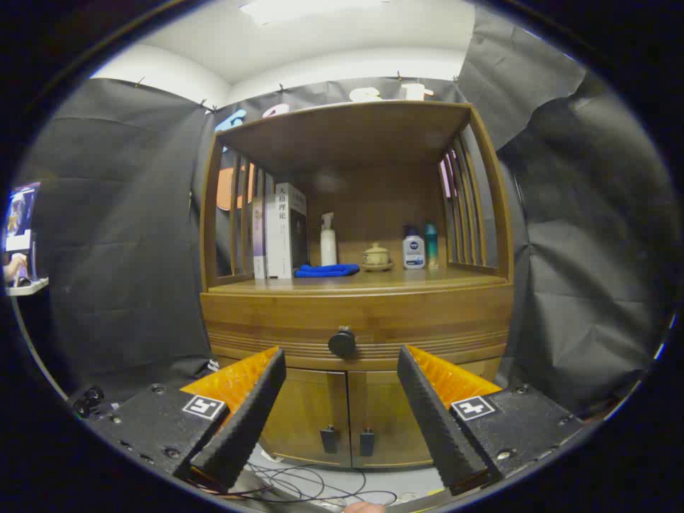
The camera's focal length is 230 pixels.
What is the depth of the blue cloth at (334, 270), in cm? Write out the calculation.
True span: about 15.8 cm
Opposite edges: (296, 270), (358, 270)
Span in pixels = 358 - 296 = 62 px
Distance = focal length * true span / span in pixels = 230 * 15.8 / 62 = 58.6 cm
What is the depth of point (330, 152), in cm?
58.1
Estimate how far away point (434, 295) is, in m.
0.299
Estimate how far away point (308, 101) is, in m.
1.054
